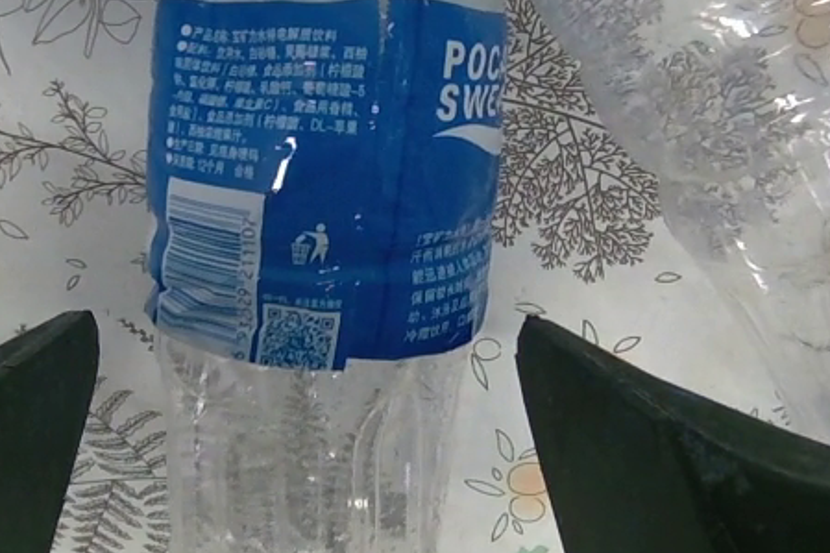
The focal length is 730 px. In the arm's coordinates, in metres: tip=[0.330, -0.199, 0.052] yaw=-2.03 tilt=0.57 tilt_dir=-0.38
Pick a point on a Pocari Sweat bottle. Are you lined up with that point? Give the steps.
Pocari Sweat bottle: pixel (331, 54)
Spot straight below the gripper: (307, 334)
Gap right in the picture: about 0.006 m
Gap up in the picture: about 0.056 m
Picture right, in the arm's axes = (cos(yaw), sin(yaw)) = (cos(-2.03), sin(-2.03)) = (-0.443, -0.896)
Picture up, in the arm's axes = (-sin(yaw), cos(yaw)) = (0.896, -0.443)
Move = gap right * picture right + gap up * picture up = 0.006 * (-0.443, -0.896) + 0.056 * (0.896, -0.443) = (0.048, -0.030) m
Target = tip + move = (0.330, -0.199) + (0.048, -0.030) = (0.378, -0.229) m
Length of the move = sqrt(0.048^2 + (-0.030)^2) = 0.057 m
Lined up (within 0.02 m)? 0.057 >= 0.02, so no
